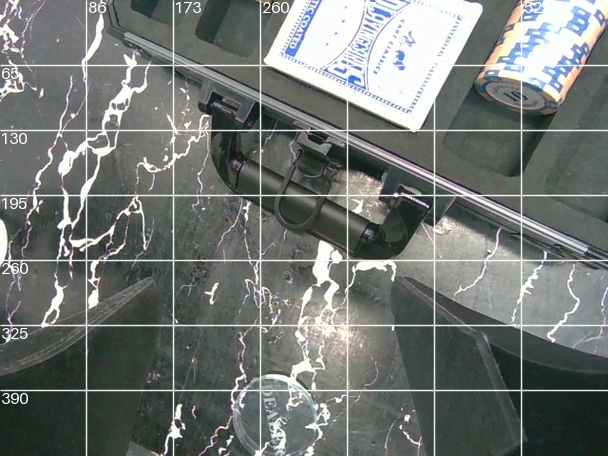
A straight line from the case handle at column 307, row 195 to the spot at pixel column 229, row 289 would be 90 mm long.
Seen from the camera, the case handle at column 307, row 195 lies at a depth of 254 mm.
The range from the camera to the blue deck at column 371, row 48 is 212 mm.
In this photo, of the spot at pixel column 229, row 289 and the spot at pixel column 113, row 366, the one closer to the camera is the spot at pixel column 113, row 366.
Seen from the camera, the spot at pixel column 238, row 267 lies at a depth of 288 mm.
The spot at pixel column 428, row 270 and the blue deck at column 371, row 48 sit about 136 mm from each other.
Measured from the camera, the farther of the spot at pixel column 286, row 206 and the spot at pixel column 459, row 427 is the spot at pixel column 286, row 206.
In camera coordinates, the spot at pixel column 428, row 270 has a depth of 263 mm.
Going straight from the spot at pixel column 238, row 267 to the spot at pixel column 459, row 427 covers 210 mm.
